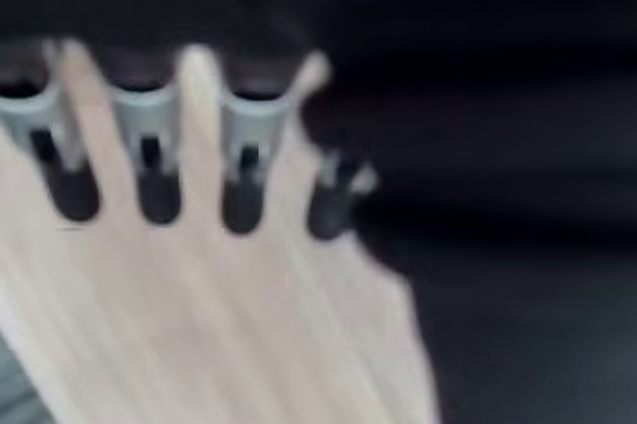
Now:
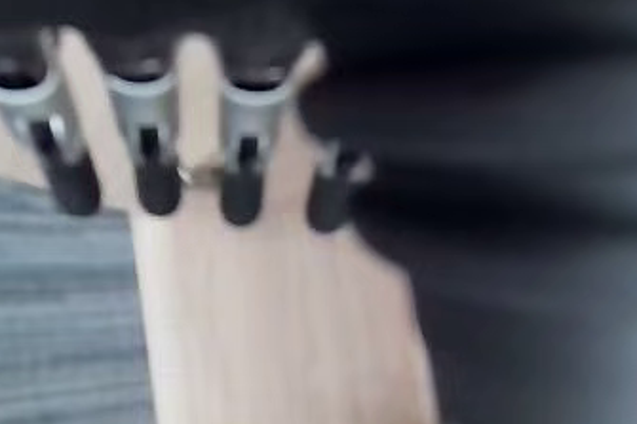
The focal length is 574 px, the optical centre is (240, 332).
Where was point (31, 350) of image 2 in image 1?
out of view
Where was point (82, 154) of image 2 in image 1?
on the gripper
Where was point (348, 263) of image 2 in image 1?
hidden
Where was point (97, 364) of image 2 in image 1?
out of view
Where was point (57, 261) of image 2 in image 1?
out of view
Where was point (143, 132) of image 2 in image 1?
on the gripper
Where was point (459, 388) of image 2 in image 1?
on the gripper
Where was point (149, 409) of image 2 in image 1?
out of view
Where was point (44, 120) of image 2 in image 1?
on the gripper
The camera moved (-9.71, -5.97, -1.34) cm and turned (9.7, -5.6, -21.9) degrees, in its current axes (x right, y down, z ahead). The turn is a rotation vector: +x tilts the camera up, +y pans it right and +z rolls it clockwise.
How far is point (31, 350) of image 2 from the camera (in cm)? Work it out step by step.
Match in image 1: out of view, so can't triangulate
Depth ≈ 57.5 cm
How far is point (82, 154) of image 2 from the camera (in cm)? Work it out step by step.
Match in image 1: it moves with the camera, so can't triangulate
Depth ≈ 14.5 cm
